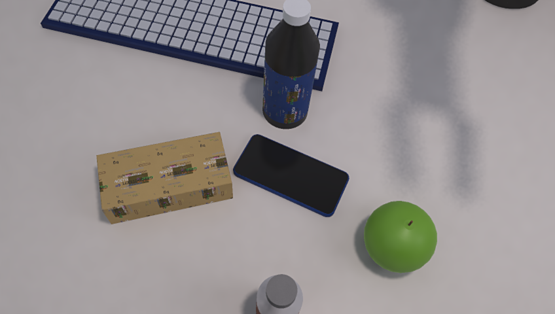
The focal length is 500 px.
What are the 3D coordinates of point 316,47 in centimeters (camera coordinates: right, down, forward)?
(4.5, -12.7, 57.5)

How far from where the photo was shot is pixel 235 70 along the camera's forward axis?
28.66 inches

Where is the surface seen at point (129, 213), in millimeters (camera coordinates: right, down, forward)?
(-178, 68, 597)

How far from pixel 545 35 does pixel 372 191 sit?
1.374ft

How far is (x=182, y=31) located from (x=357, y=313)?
47.0cm

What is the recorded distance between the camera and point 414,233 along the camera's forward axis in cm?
54.5

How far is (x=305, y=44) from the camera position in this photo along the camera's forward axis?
0.56 metres

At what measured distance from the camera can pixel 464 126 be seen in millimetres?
708

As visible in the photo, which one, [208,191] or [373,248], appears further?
[208,191]

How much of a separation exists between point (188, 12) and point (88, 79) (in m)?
0.18

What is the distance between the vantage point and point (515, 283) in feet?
1.97

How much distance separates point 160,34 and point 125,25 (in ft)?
0.19

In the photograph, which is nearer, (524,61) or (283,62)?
(283,62)

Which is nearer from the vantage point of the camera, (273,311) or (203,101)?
(273,311)

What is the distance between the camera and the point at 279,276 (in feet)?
1.58

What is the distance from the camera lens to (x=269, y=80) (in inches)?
24.18

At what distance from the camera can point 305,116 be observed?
69.1cm
